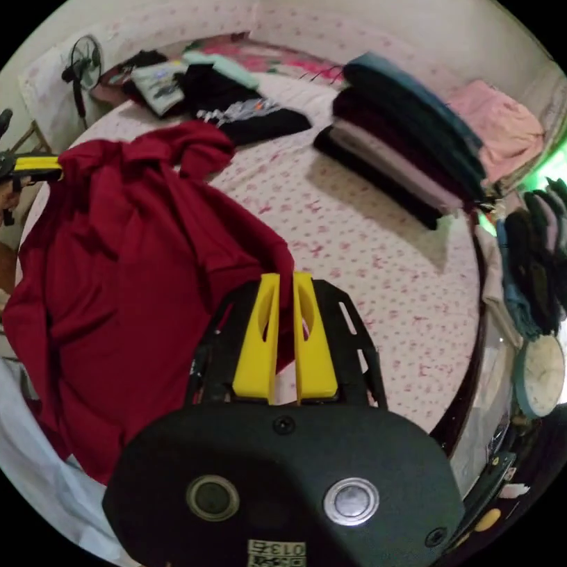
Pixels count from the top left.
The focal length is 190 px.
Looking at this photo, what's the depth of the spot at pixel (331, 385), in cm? 6.2 centimetres or so.
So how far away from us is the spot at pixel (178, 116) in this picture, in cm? 32.9 centimetres or so.
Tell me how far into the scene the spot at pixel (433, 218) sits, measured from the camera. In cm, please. That's 34.4 centimetres.
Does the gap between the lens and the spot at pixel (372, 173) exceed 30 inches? no
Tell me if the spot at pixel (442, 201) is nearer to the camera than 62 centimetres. yes
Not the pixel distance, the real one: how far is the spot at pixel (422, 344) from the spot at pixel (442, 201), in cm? roughly 28.2 centimetres
